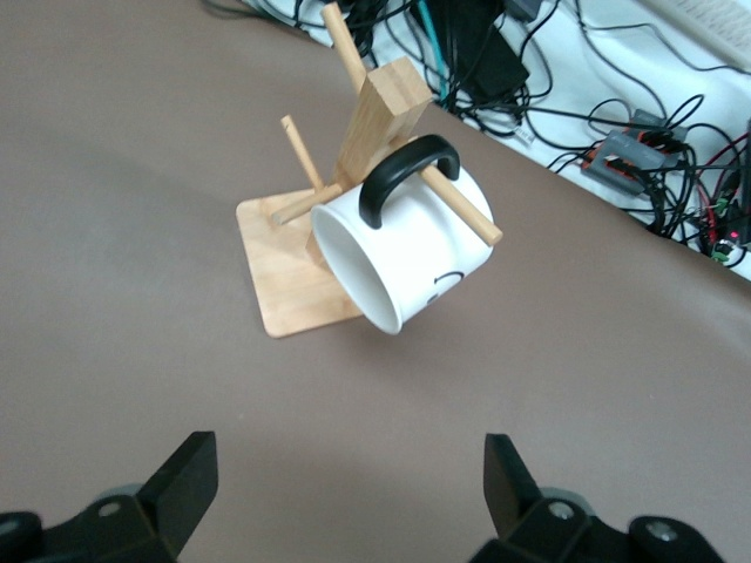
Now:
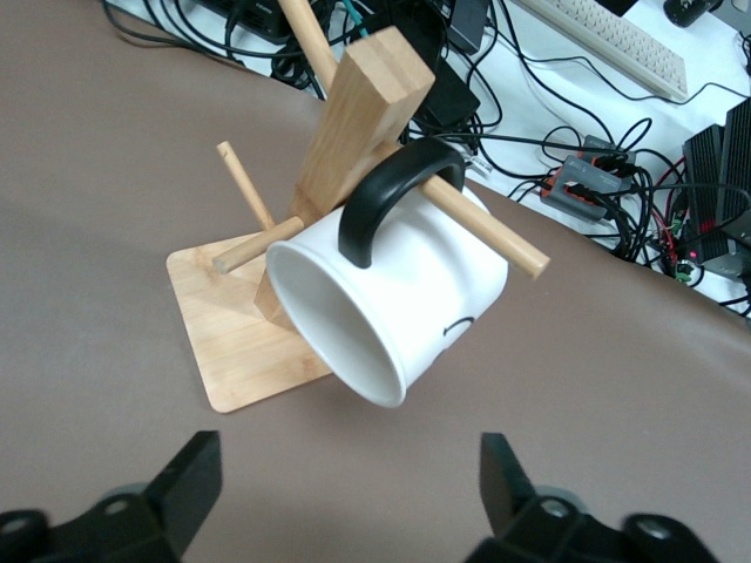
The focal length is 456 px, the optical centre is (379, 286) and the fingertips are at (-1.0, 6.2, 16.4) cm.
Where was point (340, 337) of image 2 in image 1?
[364, 280]
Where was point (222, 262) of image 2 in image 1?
[278, 216]
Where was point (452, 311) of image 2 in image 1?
[444, 266]
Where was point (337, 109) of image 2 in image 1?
[363, 112]
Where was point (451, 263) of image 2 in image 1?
[444, 230]
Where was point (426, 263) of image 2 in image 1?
[424, 228]
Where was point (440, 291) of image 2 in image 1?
[434, 250]
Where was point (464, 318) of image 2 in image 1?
[453, 272]
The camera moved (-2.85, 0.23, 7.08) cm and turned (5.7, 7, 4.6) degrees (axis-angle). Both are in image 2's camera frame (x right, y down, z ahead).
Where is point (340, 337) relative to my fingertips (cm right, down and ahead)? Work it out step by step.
In image 1: (364, 280)
Lens distortion: small
Without the rotation = (364, 280) rotated by (-5.7, -7, -4.6) degrees = (309, 329)
Disparity in x = 309 - 340 = -31 px
Pixels from centre = 309 - 379 = -70 px
Depth = (focal length × move right - pixels from centre × move ahead) / disparity = (456 × (-2.85) - (-70) × 7.08) / (-31) = (-1299.6 - (-495.6)) / (-31) = -804 / (-31) = 25.9 cm
Right of the camera = (x - centre x) × depth / focal length = (340 - 379) × 25.9 / 456 = -2.2 cm
Down from the camera = (y - centre y) × depth / focal length = (337 - 286) × 25.9 / 456 = 2.9 cm
From the fingertips = (right, down, depth) - fingertips = (-2.2, 2.9, 25.9) - (-1.0, 6.2, 16.4) = (-1.2, -3.3, 9.5) cm
Would closing now pinch that exact spot? no
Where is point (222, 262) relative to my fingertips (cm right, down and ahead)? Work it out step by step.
In image 1: (278, 216)
Lens distortion: small
Without the rotation = (278, 216) rotated by (-5.7, -7, -4.6) degrees = (215, 271)
Disparity in y = 271 - 262 = 9 px, too small to triangulate
Depth ≈ 22.5 cm
Right of the camera = (x - centre x) × depth / focal length = (222 - 379) × 22.5 / 456 = -7.7 cm
Down from the camera = (y - centre y) × depth / focal length = (262 - 286) × 22.5 / 456 = -1.2 cm
From the fingertips = (right, down, depth) - fingertips = (-7.7, -1.2, 22.5) - (-1.0, 6.2, 16.4) = (-6.7, -7.4, 6.1) cm
Would closing now pinch that exact spot? no
